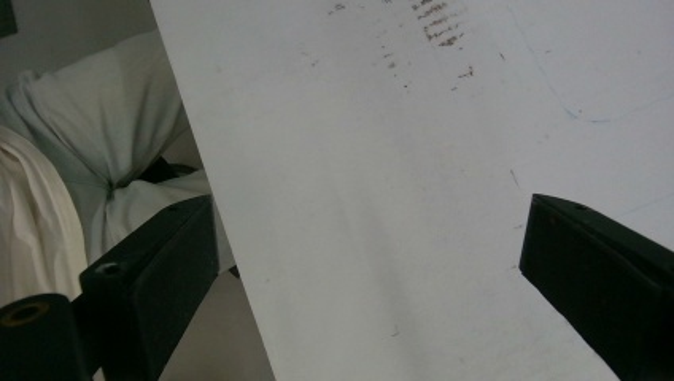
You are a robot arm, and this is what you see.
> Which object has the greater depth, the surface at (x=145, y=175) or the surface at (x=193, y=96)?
The farther one is the surface at (x=145, y=175).
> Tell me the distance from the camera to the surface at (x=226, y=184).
It's roughly 295 mm from the lens.
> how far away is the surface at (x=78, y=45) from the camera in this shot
It's about 1076 mm away.
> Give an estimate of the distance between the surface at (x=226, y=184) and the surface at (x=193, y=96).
Around 88 mm, point to point.
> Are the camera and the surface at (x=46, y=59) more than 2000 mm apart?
No
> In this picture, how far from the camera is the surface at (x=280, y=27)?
The depth is 313 mm.
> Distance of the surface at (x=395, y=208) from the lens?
Looks like 283 mm.
